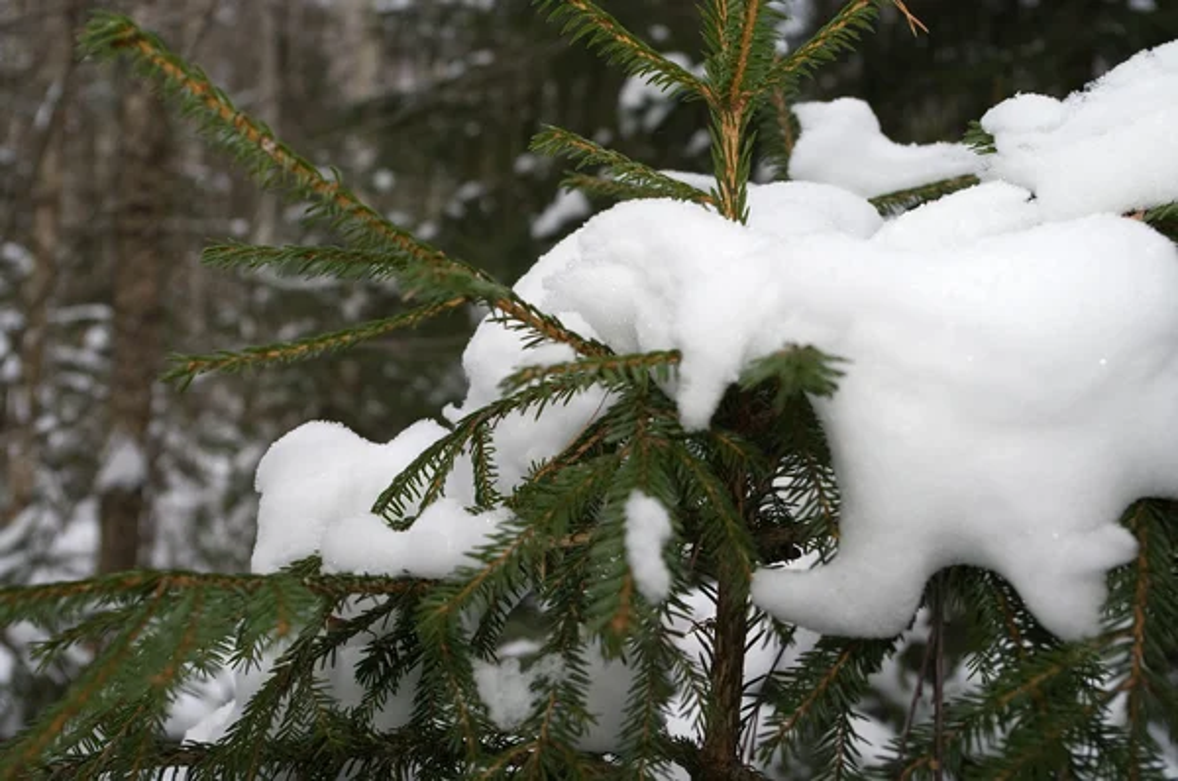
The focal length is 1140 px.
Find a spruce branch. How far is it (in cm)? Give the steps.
Position in the image: (303, 171)
Edge pixels: (87, 26), (597, 352)
Span in the image = √((597 − 87)² + (352 − 26)²) = 605 px
Real span ≈ 28.0 cm
Depth = focal length × real span ÷ span in the image = 1140 × 28.0 ÷ 605 = 52.8 cm
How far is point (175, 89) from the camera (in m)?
0.511
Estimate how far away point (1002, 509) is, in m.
0.522
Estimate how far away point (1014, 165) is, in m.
0.656
